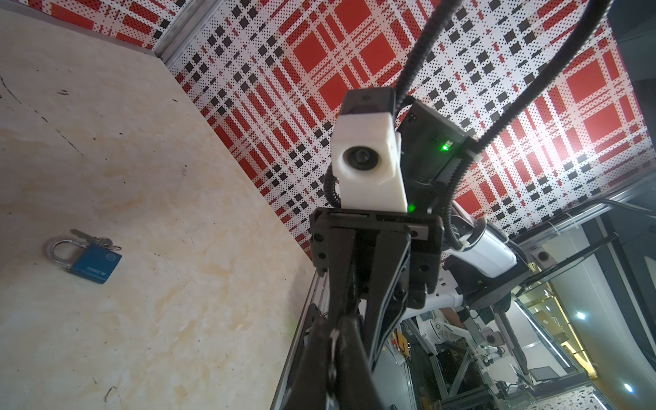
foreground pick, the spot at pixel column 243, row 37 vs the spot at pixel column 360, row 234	The spot at pixel column 360, row 234
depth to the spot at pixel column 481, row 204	69 centimeters
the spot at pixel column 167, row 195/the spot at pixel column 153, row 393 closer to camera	The spot at pixel column 153, row 393
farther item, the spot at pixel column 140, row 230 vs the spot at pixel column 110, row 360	The spot at pixel column 140, row 230
